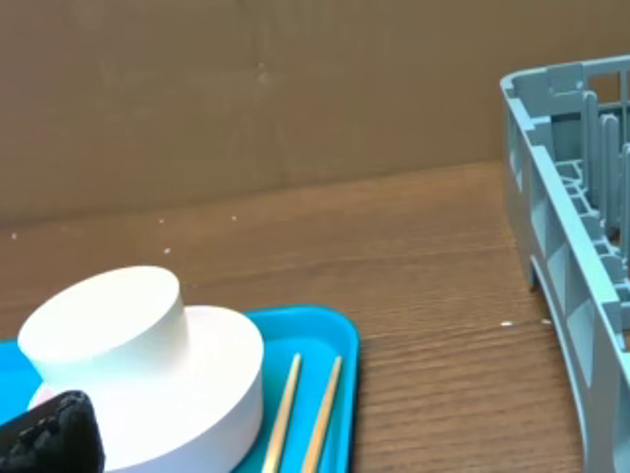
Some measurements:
Of the pair pixel (69, 24) and pixel (377, 261), the one farther out is pixel (69, 24).
In this image, the depth of pixel (534, 75) is roughly 19.2 inches.
The picture puts pixel (16, 466) at a depth of 3.3 inches.
Depth comparison of pixel (132, 140) and pixel (363, 444): the farther is pixel (132, 140).
